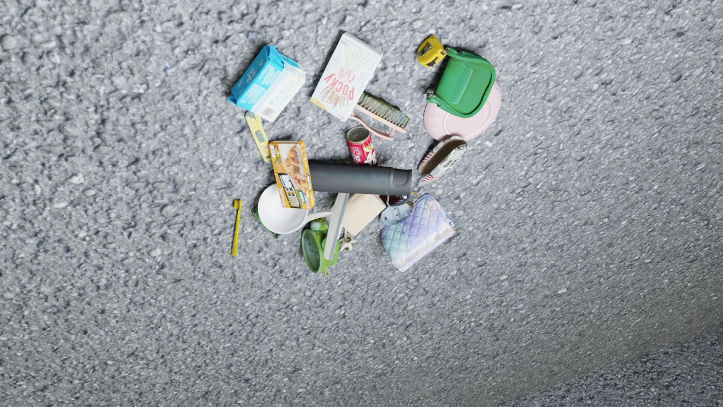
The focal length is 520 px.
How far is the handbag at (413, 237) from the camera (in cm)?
138.8
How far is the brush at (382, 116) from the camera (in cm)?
111.2
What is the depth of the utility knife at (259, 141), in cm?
110.5
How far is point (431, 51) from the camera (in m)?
1.028
